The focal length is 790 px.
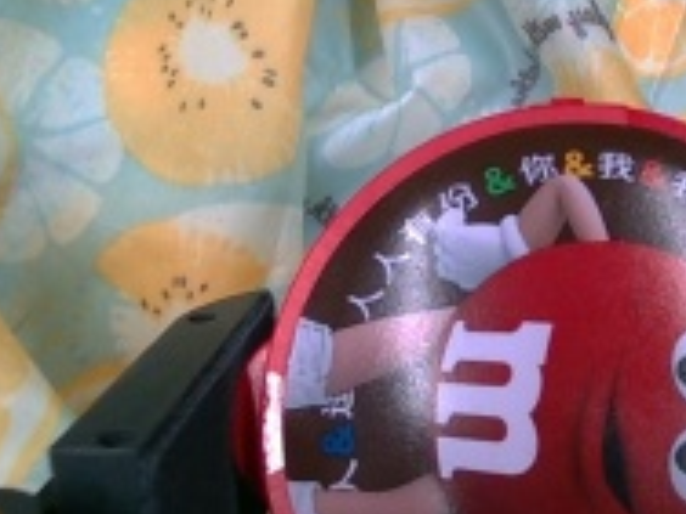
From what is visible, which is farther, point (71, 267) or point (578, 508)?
point (71, 267)

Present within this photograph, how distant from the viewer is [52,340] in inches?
6.06

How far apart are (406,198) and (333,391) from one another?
2.0cm

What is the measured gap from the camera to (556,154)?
7.7 cm

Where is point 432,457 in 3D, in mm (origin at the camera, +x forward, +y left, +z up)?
(77, -9, -20)

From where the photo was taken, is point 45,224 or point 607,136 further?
point 45,224

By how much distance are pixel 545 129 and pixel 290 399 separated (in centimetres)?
3.7

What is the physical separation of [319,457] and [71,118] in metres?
0.10

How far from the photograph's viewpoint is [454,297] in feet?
0.26

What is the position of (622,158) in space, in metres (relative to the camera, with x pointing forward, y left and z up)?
(0.076, -0.028, 0.010)

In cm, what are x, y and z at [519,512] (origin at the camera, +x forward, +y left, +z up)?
(7.5, -1.7, -2.5)

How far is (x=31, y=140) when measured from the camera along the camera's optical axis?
15.7 cm

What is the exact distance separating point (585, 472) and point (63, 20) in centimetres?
13.0

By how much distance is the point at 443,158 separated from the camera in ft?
0.26

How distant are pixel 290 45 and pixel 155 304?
52 mm

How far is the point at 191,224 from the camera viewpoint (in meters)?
0.15

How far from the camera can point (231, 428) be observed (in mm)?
85

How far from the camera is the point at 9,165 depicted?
0.512ft

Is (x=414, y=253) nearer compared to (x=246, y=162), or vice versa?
(x=414, y=253)

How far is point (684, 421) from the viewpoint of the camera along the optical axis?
0.07m
